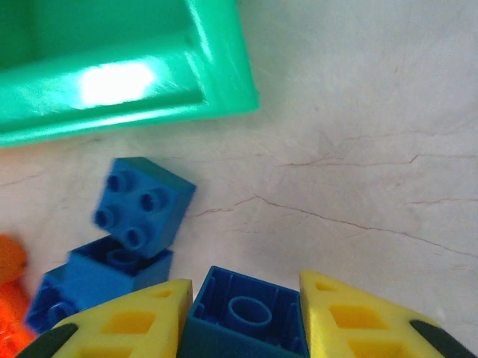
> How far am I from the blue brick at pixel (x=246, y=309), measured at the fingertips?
14 mm
